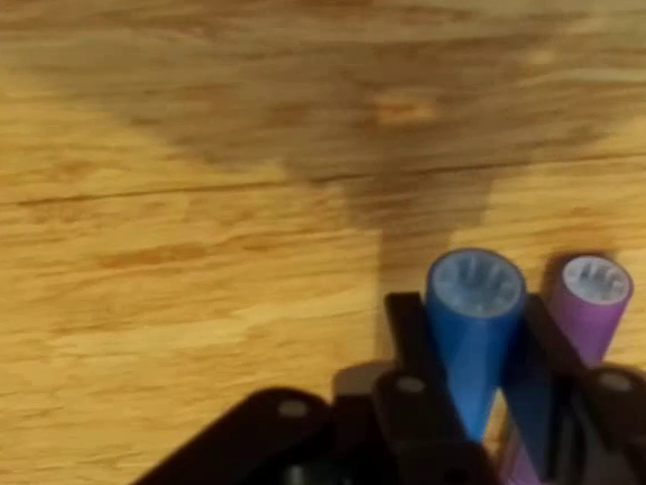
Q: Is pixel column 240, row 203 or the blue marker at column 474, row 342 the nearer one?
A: the blue marker at column 474, row 342
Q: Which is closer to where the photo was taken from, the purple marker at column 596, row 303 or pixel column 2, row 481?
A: the purple marker at column 596, row 303
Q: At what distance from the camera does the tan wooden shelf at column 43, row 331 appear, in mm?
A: 219 mm
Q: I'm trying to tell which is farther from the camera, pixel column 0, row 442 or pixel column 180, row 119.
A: pixel column 0, row 442
